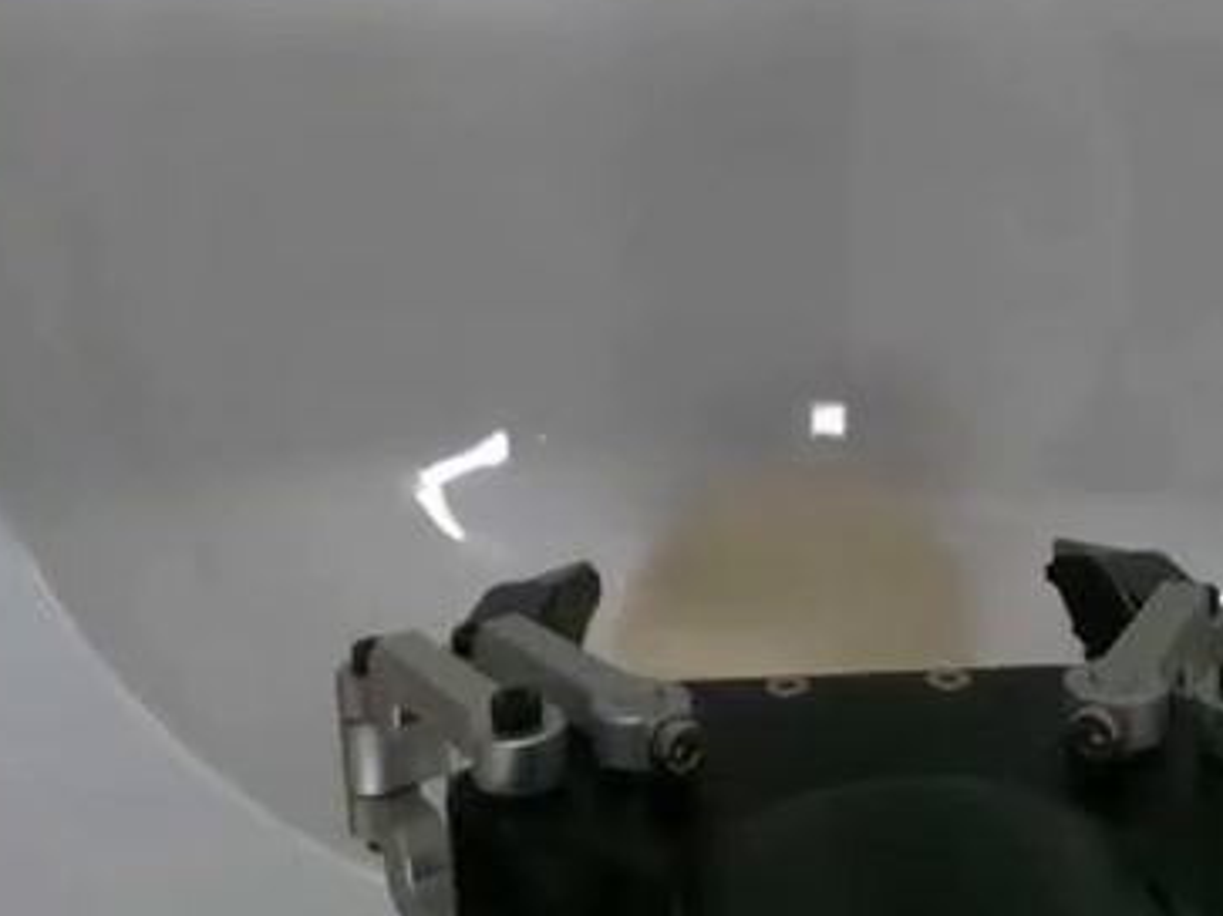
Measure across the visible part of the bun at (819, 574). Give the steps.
True size ≈ 8.0 cm
Edges: (635, 574), (968, 574)
Apparent size = 968 − 635 = 333 px
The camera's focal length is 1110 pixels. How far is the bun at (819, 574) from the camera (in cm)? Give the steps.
Depth = focal length × true size ÷ apparent size = 1110 × 8.0 ÷ 333 = 26.7 cm
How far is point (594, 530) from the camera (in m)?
0.255
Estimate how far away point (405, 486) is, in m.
0.247
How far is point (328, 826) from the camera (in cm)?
24.6
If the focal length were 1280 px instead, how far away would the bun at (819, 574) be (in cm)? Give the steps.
Depth = focal length × true size ÷ apparent size = 1280 × 8.0 ÷ 333 = 30.8 cm
